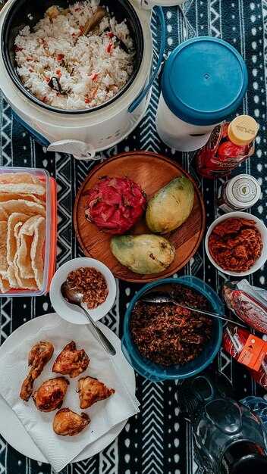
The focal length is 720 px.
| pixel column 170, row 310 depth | 1.24 m. |
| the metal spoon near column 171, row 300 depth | 1.24 m. |
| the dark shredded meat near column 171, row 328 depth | 1.23 m. |
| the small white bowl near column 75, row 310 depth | 1.25 m. |
